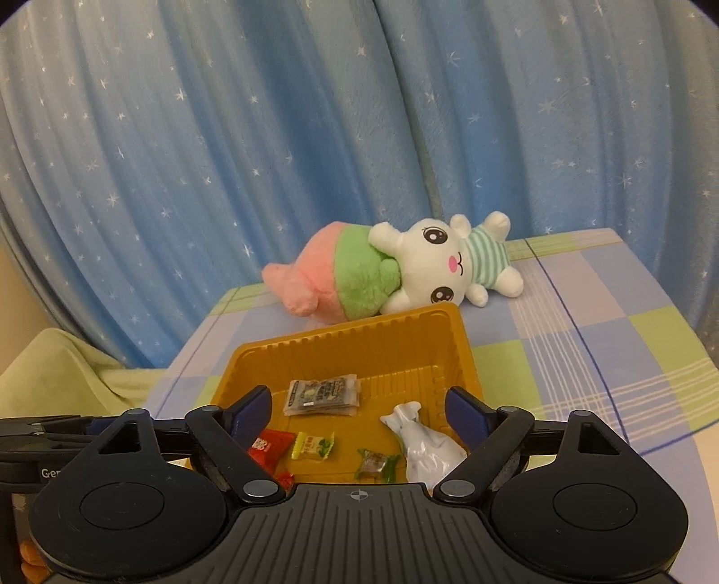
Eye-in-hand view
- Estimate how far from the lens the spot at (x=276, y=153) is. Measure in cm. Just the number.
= 58.0
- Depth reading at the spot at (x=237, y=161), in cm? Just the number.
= 59.0
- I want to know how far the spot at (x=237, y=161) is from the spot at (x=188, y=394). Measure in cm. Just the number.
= 44.5
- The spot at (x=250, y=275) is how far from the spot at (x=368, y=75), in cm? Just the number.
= 49.6
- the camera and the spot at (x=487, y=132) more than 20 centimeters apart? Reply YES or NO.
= YES.
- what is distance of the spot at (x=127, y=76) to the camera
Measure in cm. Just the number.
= 45.7
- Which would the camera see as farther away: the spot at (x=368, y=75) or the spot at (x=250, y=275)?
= spot at (x=250, y=275)
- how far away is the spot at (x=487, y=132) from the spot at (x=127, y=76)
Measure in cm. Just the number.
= 75.7
